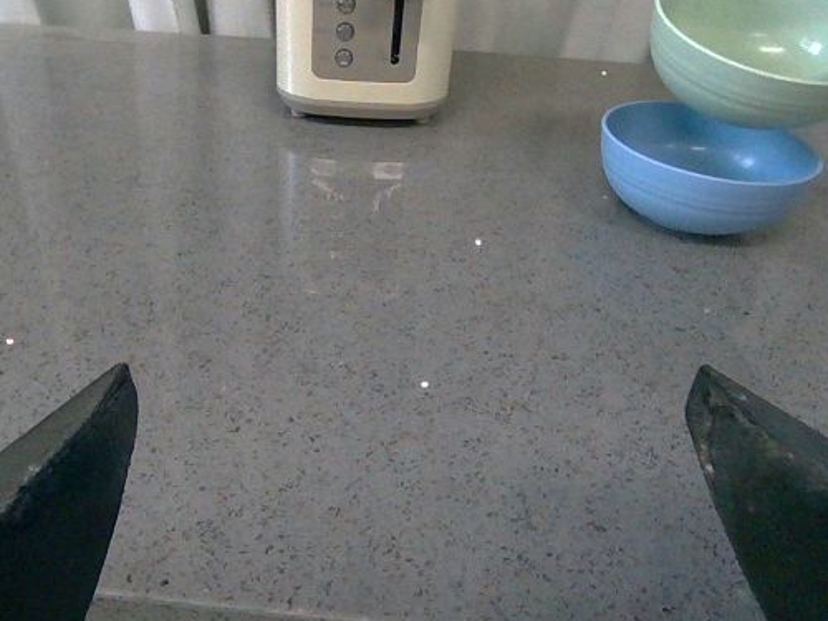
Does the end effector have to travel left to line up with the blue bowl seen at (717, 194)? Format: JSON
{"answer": false}

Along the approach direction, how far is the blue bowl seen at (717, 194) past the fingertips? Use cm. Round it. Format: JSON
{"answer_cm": 28}

